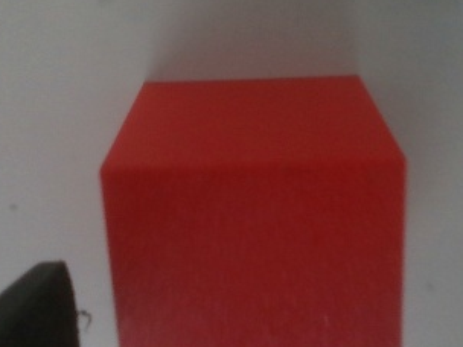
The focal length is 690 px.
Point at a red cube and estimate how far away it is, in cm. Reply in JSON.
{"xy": [255, 169], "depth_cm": 10.5}
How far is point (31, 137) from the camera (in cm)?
14.9
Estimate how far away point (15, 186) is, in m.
0.152
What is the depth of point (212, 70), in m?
0.146
